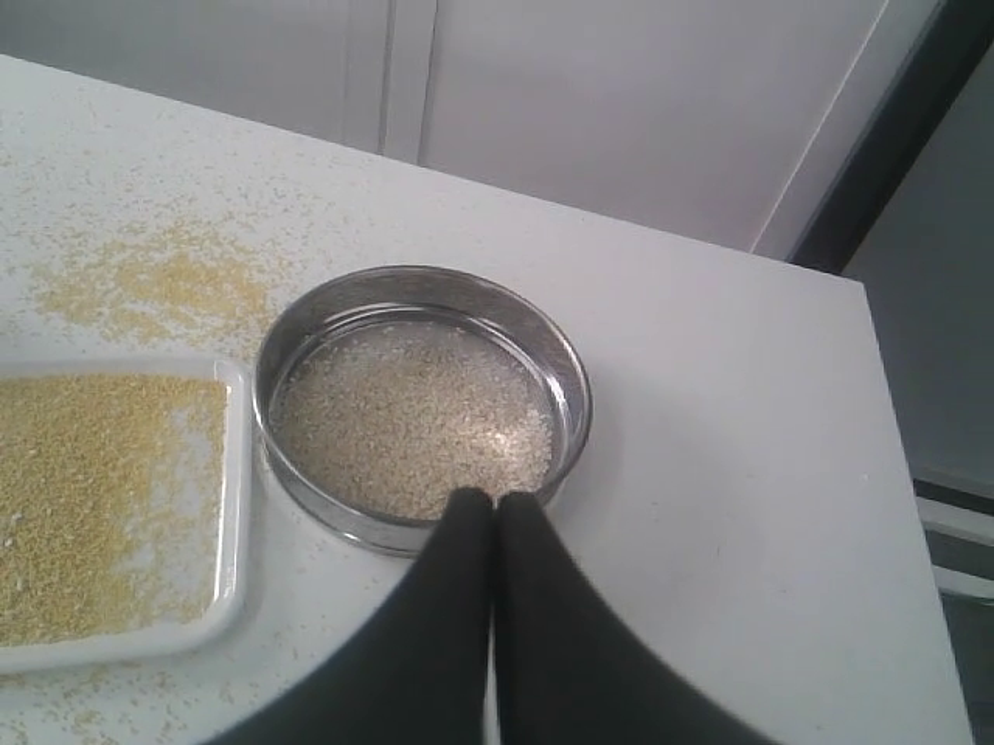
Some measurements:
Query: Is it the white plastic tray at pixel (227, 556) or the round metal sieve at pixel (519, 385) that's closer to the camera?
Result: The white plastic tray at pixel (227, 556) and the round metal sieve at pixel (519, 385) differ in depth, and the closer of them is the white plastic tray.
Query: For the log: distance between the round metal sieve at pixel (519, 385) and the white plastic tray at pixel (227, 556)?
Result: The white plastic tray at pixel (227, 556) lies at a distance from the round metal sieve at pixel (519, 385) of about 0.222 m.
